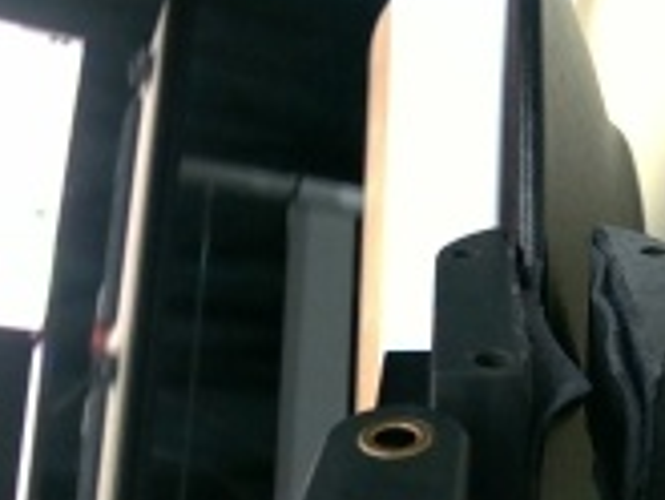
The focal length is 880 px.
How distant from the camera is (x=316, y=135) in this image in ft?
6.347

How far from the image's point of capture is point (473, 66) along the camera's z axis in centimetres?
48.6

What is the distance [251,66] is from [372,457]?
74.90 inches

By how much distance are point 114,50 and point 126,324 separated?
0.941 metres

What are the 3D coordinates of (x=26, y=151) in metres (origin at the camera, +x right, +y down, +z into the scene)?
(-0.639, -0.203, 2.057)

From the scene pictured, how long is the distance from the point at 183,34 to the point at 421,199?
1.108 meters

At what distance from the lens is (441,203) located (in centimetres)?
50.0

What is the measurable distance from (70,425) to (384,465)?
1.952 metres

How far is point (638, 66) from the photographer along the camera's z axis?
32.7 cm

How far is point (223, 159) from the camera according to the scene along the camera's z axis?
1883 mm

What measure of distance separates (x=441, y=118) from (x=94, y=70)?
176.4 centimetres

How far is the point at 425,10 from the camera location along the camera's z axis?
1.893ft

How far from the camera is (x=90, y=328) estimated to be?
1.990 meters

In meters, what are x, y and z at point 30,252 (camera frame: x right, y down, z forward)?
(-0.623, 0.012, 2.003)

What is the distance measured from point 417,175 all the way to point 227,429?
1516mm

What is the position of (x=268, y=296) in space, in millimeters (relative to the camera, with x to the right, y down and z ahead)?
(-138, 110, 2060)

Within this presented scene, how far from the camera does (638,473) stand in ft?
0.276

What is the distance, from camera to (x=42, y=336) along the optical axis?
1.968m
